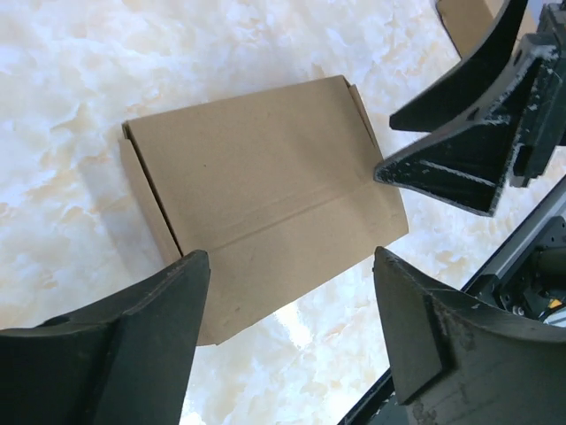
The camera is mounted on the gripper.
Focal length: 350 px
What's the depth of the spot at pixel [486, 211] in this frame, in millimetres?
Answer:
Maybe 213 millimetres.
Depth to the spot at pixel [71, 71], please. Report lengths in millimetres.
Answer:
Approximately 234 millimetres.
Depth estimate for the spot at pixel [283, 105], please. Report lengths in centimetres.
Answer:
It's about 24.9 centimetres away.
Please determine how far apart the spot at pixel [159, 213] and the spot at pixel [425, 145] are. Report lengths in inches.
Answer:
That's roughly 6.6 inches.
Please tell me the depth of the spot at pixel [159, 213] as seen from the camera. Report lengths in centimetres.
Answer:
It's about 20.0 centimetres away.
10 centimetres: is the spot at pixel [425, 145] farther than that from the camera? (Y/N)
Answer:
Y.
